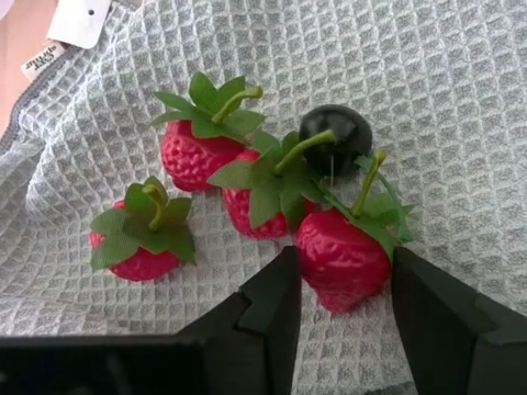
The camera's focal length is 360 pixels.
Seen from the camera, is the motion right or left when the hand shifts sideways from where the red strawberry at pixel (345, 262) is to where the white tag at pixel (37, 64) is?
left
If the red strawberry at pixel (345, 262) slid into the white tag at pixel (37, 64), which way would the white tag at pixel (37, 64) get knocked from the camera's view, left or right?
left
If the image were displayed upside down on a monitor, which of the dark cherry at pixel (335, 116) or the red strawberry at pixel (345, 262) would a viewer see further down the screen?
the dark cherry
